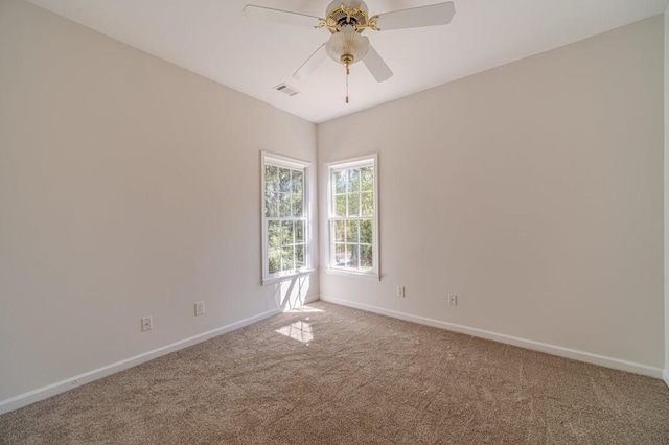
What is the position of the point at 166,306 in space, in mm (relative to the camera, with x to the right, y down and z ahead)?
(-1609, 807, 2658)

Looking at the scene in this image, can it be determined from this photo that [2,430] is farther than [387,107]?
No

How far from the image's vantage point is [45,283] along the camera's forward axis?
200 cm

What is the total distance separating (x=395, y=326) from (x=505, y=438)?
1.70m

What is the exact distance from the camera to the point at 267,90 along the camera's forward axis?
3.26 meters

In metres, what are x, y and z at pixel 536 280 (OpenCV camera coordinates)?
(1.90, 0.55, 2.61)

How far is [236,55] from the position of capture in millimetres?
2576

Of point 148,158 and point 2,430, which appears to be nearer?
point 2,430

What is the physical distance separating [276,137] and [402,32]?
2032 millimetres

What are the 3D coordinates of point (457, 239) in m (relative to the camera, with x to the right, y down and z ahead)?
(1.35, 0.19, 3.06)

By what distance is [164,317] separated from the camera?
2639 mm

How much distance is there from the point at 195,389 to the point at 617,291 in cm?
342

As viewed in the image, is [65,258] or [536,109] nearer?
[65,258]

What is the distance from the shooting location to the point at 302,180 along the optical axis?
4.22 m

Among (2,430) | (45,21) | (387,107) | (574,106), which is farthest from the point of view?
(387,107)

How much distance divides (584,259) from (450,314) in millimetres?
1345

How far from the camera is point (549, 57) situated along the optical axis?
2.52m

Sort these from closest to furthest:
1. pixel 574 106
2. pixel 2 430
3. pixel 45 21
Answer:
pixel 2 430 → pixel 45 21 → pixel 574 106

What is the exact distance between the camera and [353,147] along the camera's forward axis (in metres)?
3.92

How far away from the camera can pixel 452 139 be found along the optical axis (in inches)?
121

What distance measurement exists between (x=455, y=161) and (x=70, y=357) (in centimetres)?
386

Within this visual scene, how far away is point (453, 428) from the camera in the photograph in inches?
65.3

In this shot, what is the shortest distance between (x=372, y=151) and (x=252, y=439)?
322 cm
